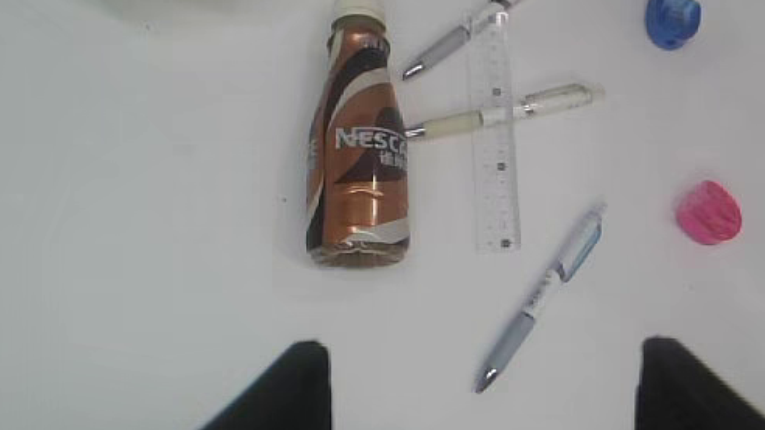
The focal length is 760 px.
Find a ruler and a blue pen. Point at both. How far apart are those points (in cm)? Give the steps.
Ruler: pixel (490, 75), depth ≈ 50.4 cm
Blue pen: pixel (580, 242), depth ≈ 48.7 cm
Offset across the image ≈ 12.4 cm
Depth offset = 50.4 − 48.7 = 1.7 cm
Total distance = √(offset across the image² + depth offset²) = √(12.4² + 1.7²) = 12.5 cm
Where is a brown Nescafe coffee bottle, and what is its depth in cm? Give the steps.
Location: (358, 188)
Edge pixels: (311, 130), (403, 130)
Size in the image = 403 − 311 = 92 px
Actual size ≈ 5.1 cm
Distance = focal length × actual size / size in the image = 760 × 5.1 / 92 = 42.1 cm
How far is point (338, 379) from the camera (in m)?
0.434
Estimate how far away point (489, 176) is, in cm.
48.9
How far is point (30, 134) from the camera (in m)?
0.431
